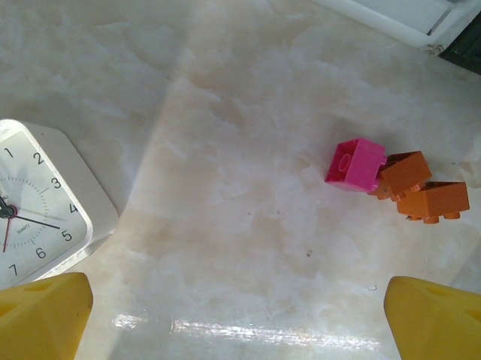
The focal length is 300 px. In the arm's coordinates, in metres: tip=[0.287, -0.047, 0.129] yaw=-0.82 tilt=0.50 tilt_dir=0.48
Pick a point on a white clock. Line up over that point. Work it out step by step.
White clock: pixel (37, 210)
Spot straight below the gripper: (214, 234)
Gap right in the picture ≈ -0.105 m
Gap up in the picture ≈ 0.019 m
Picture right, in the arm's axes = (cos(yaw), sin(yaw)) = (cos(-0.82), sin(-0.82)) = (0.682, -0.731)
Picture up, in the arm's axes = (-sin(yaw), cos(yaw)) = (0.731, 0.682)
Move = gap right × picture right + gap up × picture up = -0.105 × (0.682, -0.731) + 0.019 × (0.731, 0.682) = (-0.058, 0.090) m
Target = tip + move = (0.287, -0.047) + (-0.058, 0.090) = (0.229, 0.043) m
Length of the move = √((-0.058)² + 0.090²) = 0.107 m
Lined up before the move (within 0.02 m)? 0.107 ≥ 0.02, so no
